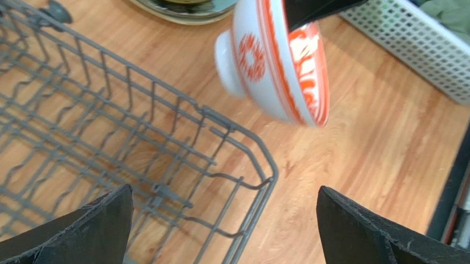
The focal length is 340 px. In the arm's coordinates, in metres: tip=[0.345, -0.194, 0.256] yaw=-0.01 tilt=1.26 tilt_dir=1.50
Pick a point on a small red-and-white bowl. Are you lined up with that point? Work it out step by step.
Small red-and-white bowl: at (269, 59)
Spot straight below the gripper: (184, 250)
Error right in the picture ≈ 0.024 m
Error up in the picture ≈ 0.080 m
Picture right, in the arm's axes = (cos(yaw), sin(yaw)) = (cos(-0.01), sin(-0.01)) = (1.000, -0.010)
Picture up, in the arm's axes = (-sin(yaw), cos(yaw)) = (0.010, 1.000)
Move = error right × picture right + error up × picture up = 0.024 × (1.000, -0.010) + 0.080 × (0.010, 1.000) = (0.025, 0.080) m
Goal = tip + move = (0.345, -0.194) + (0.025, 0.080) = (0.370, -0.114) m
Distance to move = √(0.025² + 0.080²) = 0.084 m
Lined up (within 0.02 m)? 0.084 ≥ 0.02, so no
